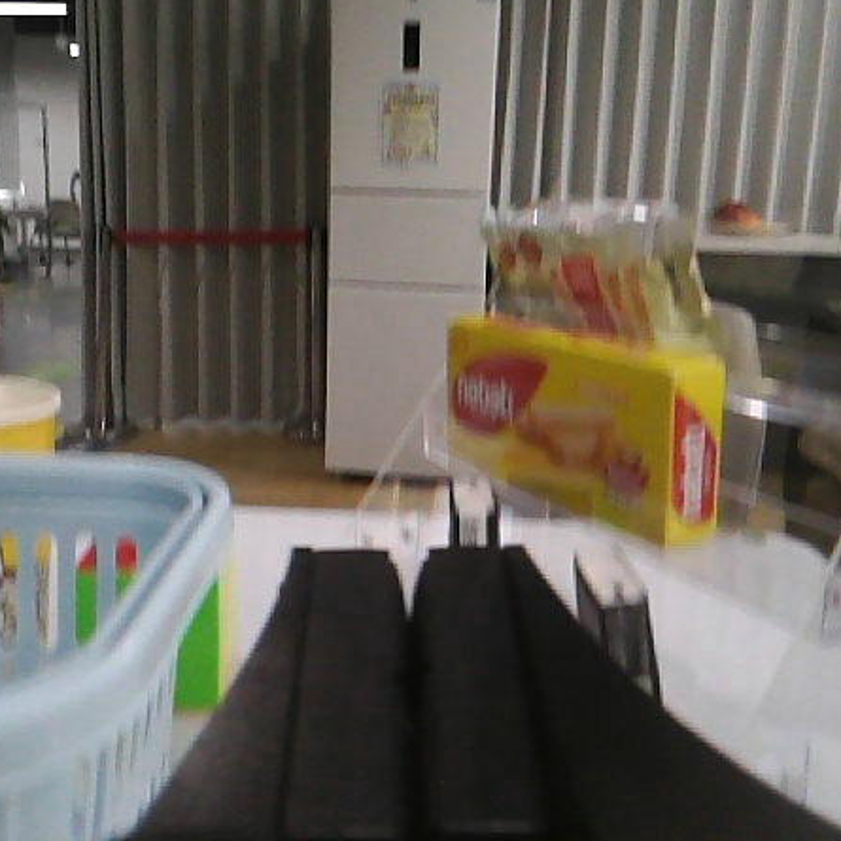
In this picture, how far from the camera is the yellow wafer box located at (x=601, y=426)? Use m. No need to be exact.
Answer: 0.49 meters
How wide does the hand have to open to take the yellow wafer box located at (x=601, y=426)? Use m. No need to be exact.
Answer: 0.10 meters
